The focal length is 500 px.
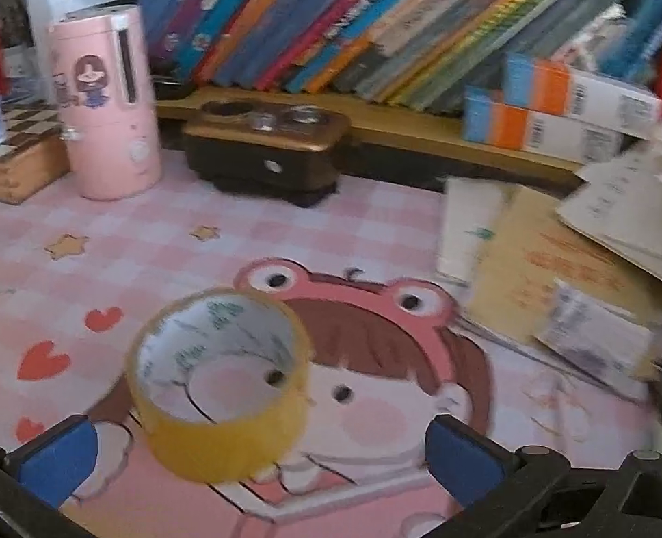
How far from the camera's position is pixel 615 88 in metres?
0.374

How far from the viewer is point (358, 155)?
0.457 metres

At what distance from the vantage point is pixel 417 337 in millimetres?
293

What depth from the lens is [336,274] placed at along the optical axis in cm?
33.9

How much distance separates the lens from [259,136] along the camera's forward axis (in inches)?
15.48

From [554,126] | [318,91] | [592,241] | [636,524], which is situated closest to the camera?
[636,524]

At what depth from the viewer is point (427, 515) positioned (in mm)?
203

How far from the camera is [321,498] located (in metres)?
0.208

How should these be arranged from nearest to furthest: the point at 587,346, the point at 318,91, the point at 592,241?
the point at 587,346 < the point at 592,241 < the point at 318,91

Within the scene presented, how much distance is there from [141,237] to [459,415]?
262 millimetres

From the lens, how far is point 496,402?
25.5 cm

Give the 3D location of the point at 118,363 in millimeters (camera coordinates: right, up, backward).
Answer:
(-118, -53, -265)

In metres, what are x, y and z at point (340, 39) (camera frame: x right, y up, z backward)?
(0.015, 0.231, -0.480)

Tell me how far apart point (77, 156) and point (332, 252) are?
9.22 inches

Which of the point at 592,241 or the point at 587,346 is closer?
the point at 587,346

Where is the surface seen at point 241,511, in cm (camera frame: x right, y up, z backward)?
(-3.6, -10.5, -20.1)

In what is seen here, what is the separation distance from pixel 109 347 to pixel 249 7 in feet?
1.257

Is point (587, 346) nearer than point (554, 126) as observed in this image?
Yes

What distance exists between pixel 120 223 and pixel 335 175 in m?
0.179

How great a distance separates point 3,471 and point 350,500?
163 millimetres

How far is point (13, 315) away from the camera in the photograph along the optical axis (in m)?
0.292

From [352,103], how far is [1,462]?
0.485 metres

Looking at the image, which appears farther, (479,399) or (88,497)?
(479,399)
